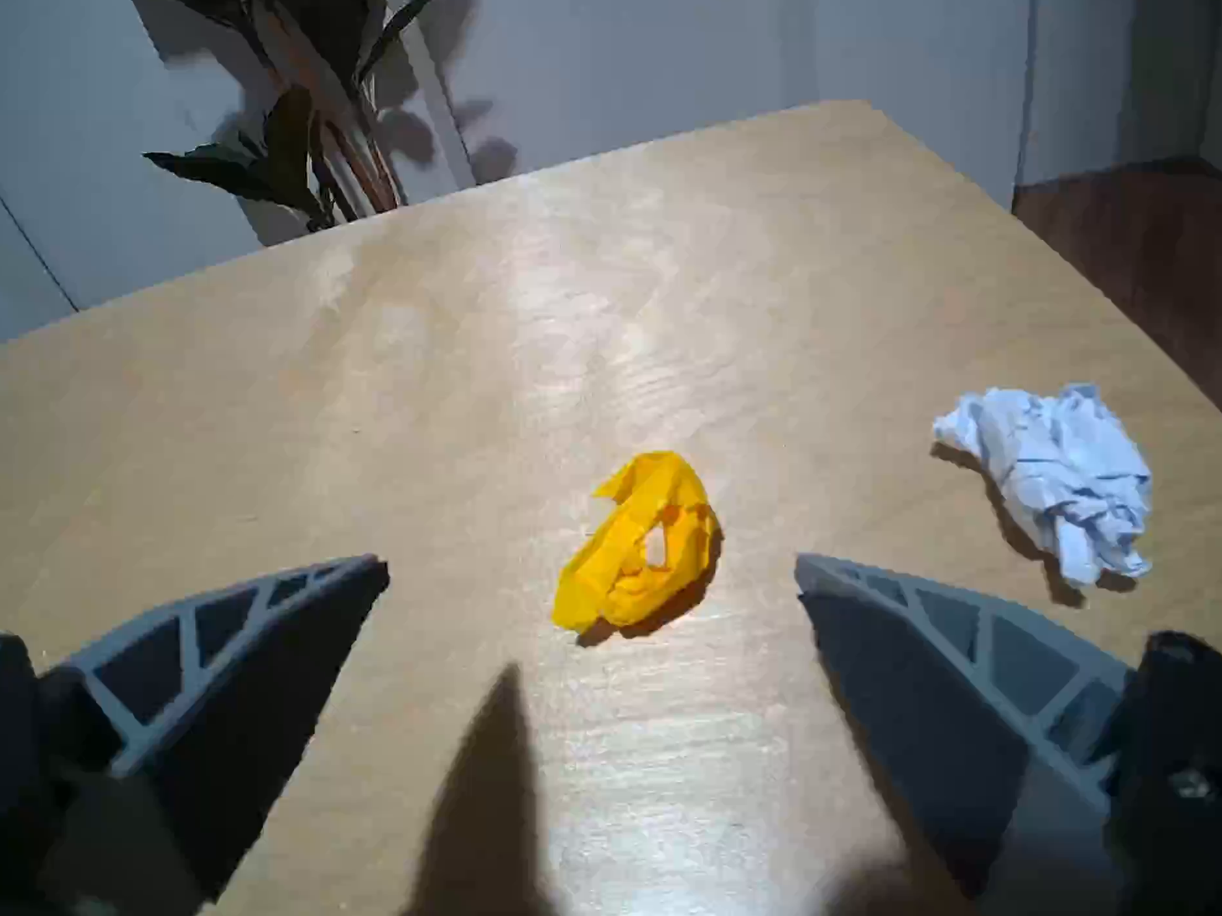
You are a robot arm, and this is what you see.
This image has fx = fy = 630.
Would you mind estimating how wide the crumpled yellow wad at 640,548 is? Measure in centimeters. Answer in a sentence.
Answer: Measured across, the crumpled yellow wad at 640,548 comes to 3.1 centimeters.
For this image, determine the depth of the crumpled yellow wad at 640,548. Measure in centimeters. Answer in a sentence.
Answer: The crumpled yellow wad at 640,548 is at a depth of 14.9 centimeters.
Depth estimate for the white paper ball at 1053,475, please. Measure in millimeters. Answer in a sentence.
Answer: The white paper ball at 1053,475 sits 129 millimeters from the camera.
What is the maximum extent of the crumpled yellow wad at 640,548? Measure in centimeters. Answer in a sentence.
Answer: The span of the crumpled yellow wad at 640,548 along its longest direction is 4.5 centimeters.
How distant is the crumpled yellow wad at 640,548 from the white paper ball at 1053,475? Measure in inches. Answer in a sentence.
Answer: The actual distance between the white paper ball at 1053,475 and the crumpled yellow wad at 640,548 is close to 3.7 inches.
